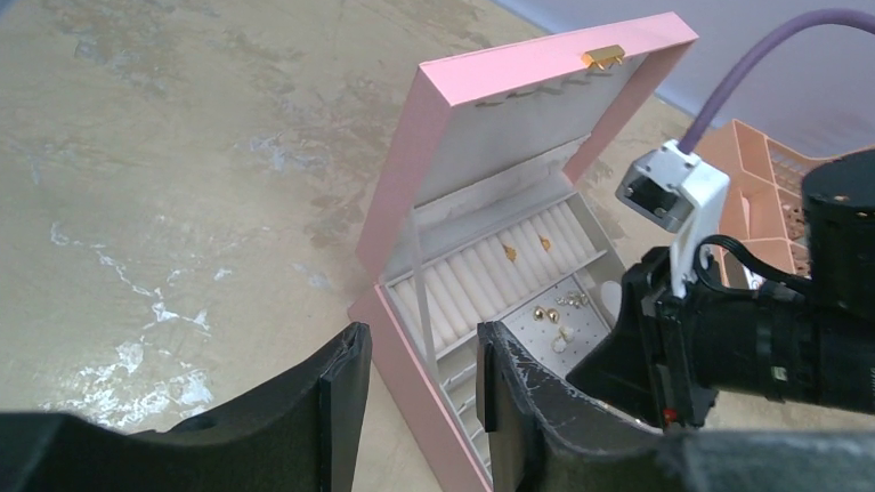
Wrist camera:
Query: How far ahead of the fingertips, in the direction they point, is the box at pixel (486,248)? A rough figure will do.
Result: approx. 8 inches
Query: Compared with the jaws, is the box at pixel (486,248) on the left or the right?
Result: right
